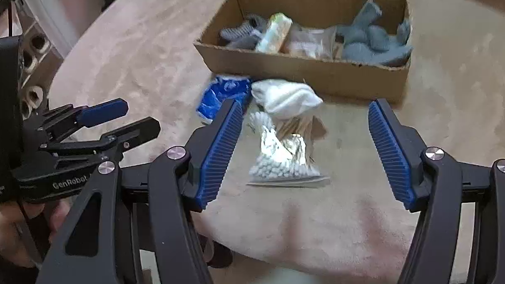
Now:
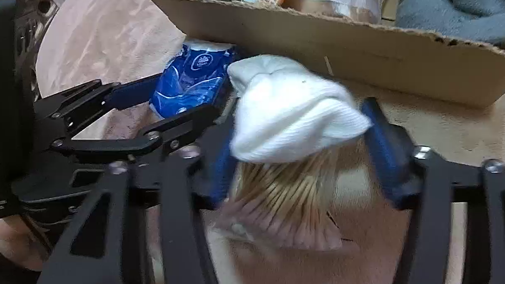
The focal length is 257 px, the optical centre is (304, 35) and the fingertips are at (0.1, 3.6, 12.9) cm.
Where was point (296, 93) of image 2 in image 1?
[289, 87]
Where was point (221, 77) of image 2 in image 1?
[245, 93]
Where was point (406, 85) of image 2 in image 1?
[341, 89]
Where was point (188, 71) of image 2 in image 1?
[223, 91]
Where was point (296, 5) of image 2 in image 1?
[286, 52]
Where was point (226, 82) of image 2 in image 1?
[248, 95]
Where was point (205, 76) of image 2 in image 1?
[234, 93]
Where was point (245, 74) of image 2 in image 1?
[262, 87]
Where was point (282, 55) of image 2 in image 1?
[280, 78]
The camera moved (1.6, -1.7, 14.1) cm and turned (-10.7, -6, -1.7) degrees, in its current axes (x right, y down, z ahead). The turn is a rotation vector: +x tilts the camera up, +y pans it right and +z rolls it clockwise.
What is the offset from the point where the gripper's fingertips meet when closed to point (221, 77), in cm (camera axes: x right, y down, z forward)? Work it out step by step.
In image 1: (245, 93)
Lens distortion: small
With the camera's turn undone = (245, 93) rotated by (10.7, 6, 1.7) degrees = (273, 42)
Shift in x = 273 − 221 = 52 px
Pixels from centre = 273 − 304 = -31 px
Depth = (focal length × move right − pixels from centre × move ahead) ÷ shift = (257 × 1.6 − (-31) × 14.1) ÷ 52 = (411.2 − (-437.1)) ÷ 52 = 848.3 ÷ 52 = 16.3 cm
Right of the camera ≈ -5.5 cm
Down from the camera ≈ 2.8 cm
Offset = (right, down, depth) − fingertips = (-5.5, 2.8, 16.3) − (0.1, 3.6, 12.9) = (-5.6, -0.8, 3.4) cm
If I closed now, would that point be between the fingertips? no
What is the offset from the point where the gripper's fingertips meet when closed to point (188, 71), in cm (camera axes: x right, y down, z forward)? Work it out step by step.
In image 1: (223, 91)
Lens distortion: small
With the camera's turn undone = (223, 91) rotated by (10.7, 6, 1.7) degrees = (252, 39)
Shift in x = 252 − 188 = 64 px
Pixels from centre = 252 − 304 = -52 px
Depth = (focal length × move right − pixels from centre × move ahead) ÷ shift = (257 × 1.6 − (-52) × 14.1) ÷ 64 = (411.2 − (-733.2)) ÷ 64 = 1144.4 ÷ 64 = 17.9 cm
Right of the camera ≈ -8.7 cm
Down from the camera ≈ 2.7 cm
Offset = (right, down, depth) − fingertips = (-8.7, 2.7, 17.9) − (0.1, 3.6, 12.9) = (-8.8, -0.9, 5.0) cm
If I closed now, would that point be between the fingertips? no
